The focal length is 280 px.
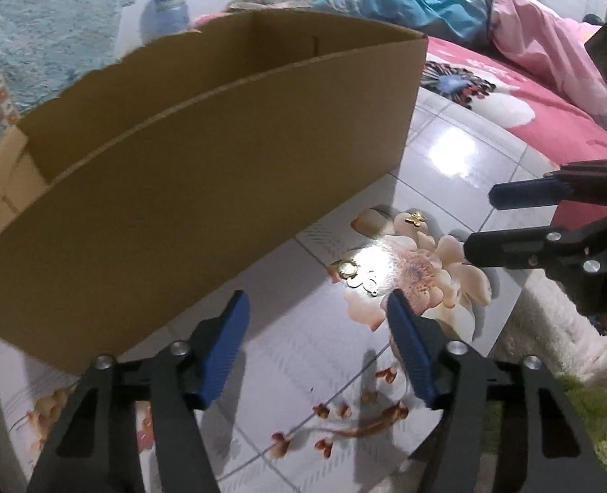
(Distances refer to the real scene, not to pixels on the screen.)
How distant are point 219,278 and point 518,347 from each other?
193 millimetres

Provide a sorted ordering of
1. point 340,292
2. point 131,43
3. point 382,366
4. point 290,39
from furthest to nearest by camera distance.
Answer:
point 131,43 > point 290,39 > point 340,292 > point 382,366

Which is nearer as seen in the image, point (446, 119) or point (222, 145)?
point (222, 145)

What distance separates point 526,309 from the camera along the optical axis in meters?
0.138

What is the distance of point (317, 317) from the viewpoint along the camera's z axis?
0.498ft

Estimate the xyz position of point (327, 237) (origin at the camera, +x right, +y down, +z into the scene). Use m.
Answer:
(0.016, -0.006, 0.182)

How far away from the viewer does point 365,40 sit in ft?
0.534

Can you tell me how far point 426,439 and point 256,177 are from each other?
158mm

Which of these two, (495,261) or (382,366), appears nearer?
(495,261)

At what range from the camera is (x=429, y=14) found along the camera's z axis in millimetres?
418

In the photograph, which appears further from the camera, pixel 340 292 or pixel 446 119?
pixel 446 119

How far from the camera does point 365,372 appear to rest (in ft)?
0.434

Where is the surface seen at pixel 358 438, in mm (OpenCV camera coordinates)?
(26, 97, 112)

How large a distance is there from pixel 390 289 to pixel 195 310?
0.389 ft

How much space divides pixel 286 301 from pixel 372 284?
0.052 meters

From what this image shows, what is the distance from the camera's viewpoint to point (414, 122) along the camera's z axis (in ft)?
0.789

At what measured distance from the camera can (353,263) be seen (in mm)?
170

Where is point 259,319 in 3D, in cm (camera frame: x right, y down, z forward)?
(-2.5, 4.2, 15.2)

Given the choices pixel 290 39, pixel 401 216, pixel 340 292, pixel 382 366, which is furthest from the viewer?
pixel 290 39

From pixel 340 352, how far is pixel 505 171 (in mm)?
214

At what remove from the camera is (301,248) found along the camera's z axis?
0.584ft

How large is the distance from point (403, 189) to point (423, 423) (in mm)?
168

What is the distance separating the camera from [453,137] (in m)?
0.223
